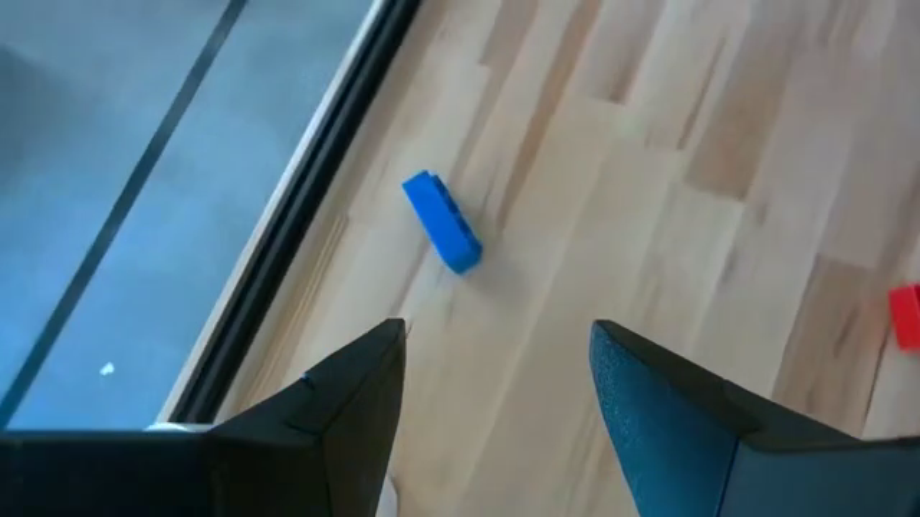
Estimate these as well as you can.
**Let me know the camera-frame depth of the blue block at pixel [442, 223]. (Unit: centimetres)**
29.3 centimetres

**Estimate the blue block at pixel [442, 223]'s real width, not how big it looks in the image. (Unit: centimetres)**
2.6 centimetres

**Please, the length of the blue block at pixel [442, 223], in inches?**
2.8 inches

